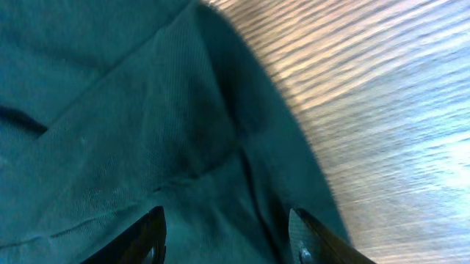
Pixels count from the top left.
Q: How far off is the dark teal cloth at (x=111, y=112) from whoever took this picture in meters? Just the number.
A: 0.128
